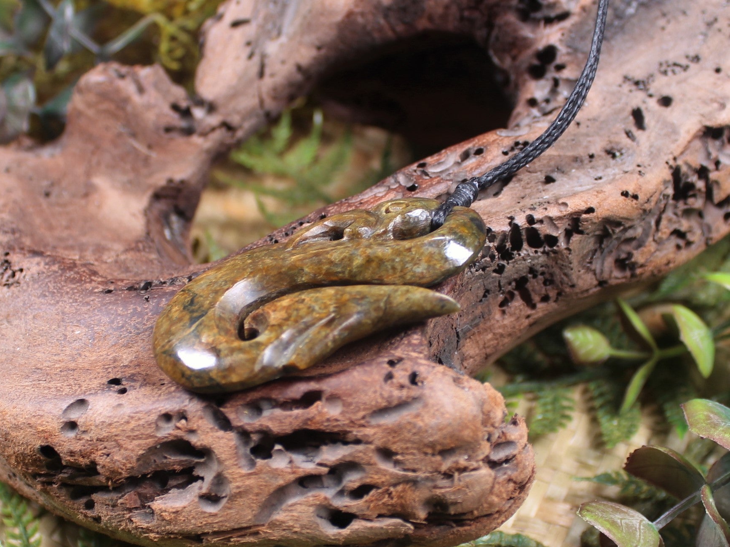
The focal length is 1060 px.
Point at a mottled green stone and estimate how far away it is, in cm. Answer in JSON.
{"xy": [313, 295], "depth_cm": 16.5}
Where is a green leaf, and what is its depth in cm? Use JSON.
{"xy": [623, 528], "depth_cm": 16.8}
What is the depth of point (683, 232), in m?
0.201
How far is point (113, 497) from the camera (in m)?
0.171
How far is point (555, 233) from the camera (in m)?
0.186
